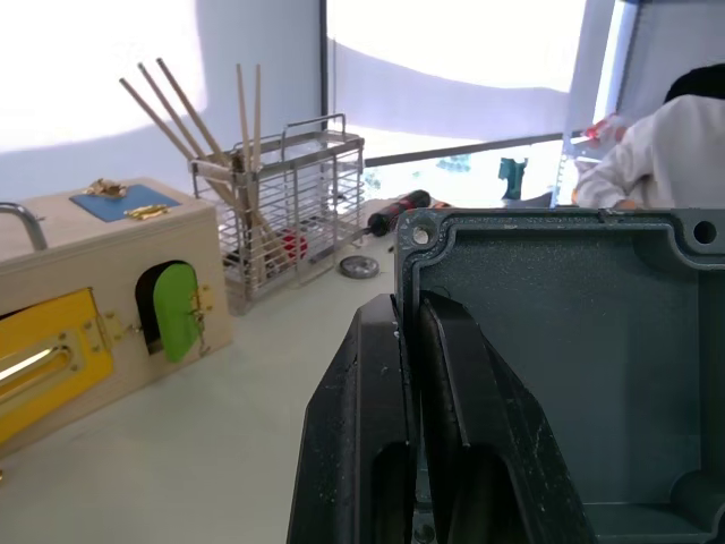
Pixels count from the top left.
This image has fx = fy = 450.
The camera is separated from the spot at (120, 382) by 33.6 cm.
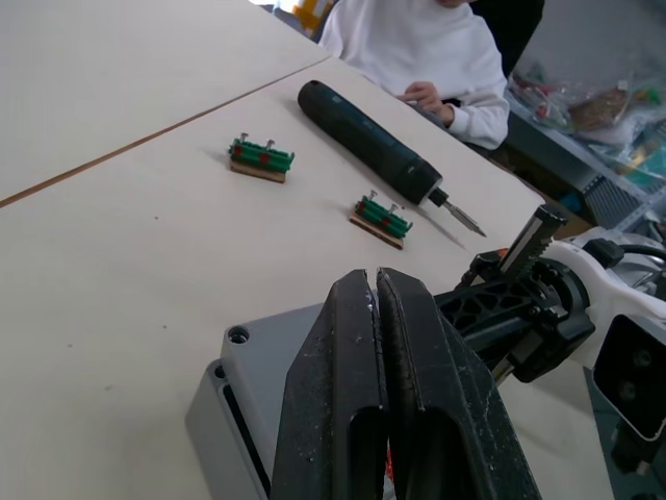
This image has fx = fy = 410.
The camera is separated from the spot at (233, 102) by 36.3 cm.
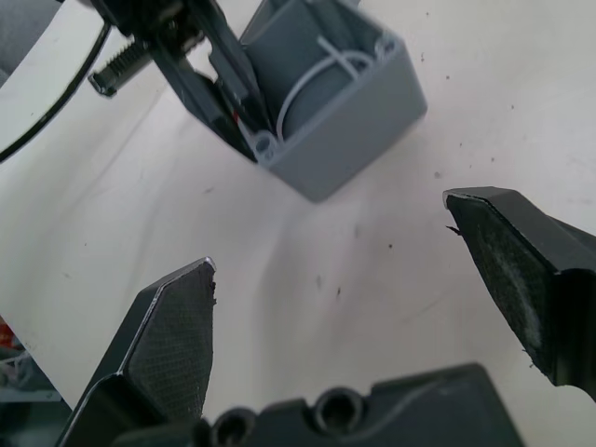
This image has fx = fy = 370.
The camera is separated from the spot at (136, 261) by 18.5 cm.
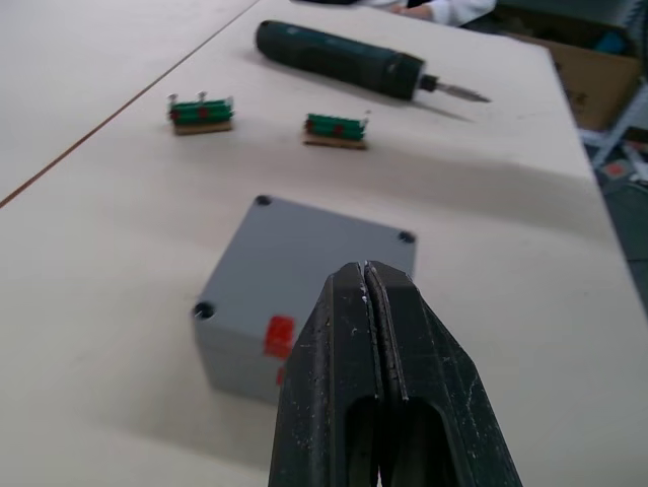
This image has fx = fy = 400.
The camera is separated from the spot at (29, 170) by 25.1 cm.
